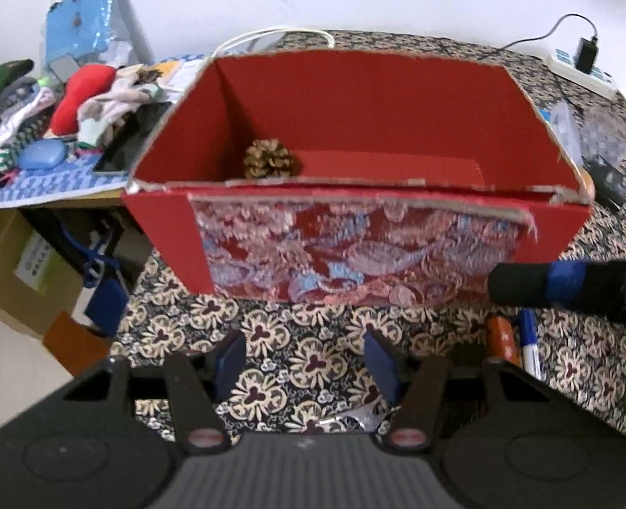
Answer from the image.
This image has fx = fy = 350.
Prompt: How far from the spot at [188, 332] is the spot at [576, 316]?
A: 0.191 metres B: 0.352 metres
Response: B

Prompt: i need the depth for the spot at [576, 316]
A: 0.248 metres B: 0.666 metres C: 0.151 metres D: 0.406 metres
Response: A

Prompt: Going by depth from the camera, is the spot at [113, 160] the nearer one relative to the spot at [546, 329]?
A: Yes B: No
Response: B

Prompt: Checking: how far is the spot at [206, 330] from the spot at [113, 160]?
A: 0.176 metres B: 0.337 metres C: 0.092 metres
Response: B

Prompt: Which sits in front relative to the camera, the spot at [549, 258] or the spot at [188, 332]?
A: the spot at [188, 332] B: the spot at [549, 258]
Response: B

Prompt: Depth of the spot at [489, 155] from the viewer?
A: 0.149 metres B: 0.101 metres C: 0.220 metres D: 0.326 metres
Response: D

